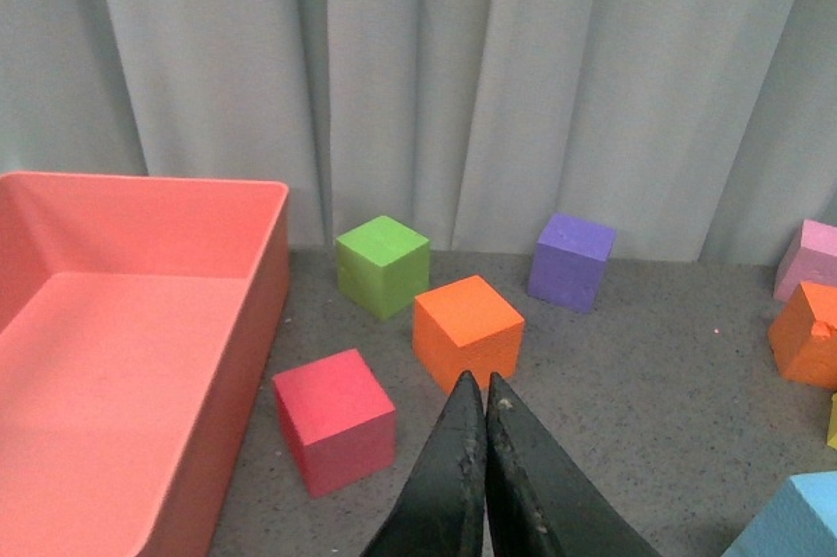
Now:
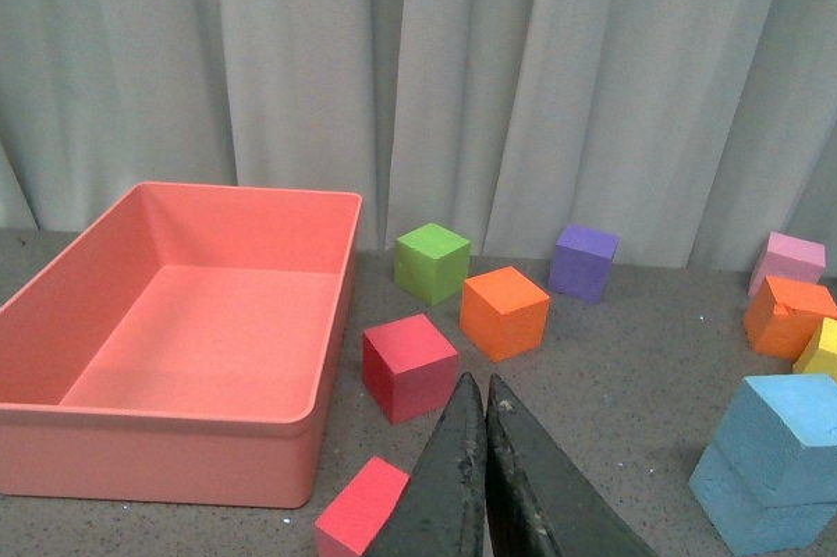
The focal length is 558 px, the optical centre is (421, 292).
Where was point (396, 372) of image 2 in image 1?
[307, 442]
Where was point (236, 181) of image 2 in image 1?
[144, 167]
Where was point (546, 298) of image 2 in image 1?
[520, 321]
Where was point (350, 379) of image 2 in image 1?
[266, 430]
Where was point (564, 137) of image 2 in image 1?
[547, 105]
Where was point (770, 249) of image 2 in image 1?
[805, 244]
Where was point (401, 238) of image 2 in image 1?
[342, 237]
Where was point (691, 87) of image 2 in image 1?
[711, 37]
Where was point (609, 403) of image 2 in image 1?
[598, 458]
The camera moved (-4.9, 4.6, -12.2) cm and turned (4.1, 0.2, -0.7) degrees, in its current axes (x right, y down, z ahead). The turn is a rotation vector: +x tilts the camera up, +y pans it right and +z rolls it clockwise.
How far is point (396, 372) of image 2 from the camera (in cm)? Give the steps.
Same point in image 1: (307, 442)
Lens distortion: small
With the camera's turn undone = (307, 442) rotated by (-4.1, -0.2, 0.7) degrees = (300, 484)
Parallax in y = 484 - 372 = 112 px
Pixels from centre = 484 - 292 = 192 px
Depth = (focal length × move down - pixels from centre × move ahead) / parallax = (558 × 4.6 - 192 × (-12.2)) / 112 = (2566.8 - (-2342.4)) / 112 = 4909.2 / 112 = 43.8 cm
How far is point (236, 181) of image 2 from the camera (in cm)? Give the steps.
Same point in image 1: (144, 167)
Lens distortion: small
With the camera's turn undone = (144, 167) rotated by (-4.1, -0.2, 0.7) degrees = (147, 205)
Parallax in x = 147 - 236 = -89 px
Pixels from centre = 147 - 421 = -274 px
Depth = (focal length × move right - pixels from centre × move ahead) / parallax = (558 × (-4.9) - (-274) × (-12.2)) / (-89) = (-2734.2 - 3342.8) / (-89) = -6077 / (-89) = 68.3 cm
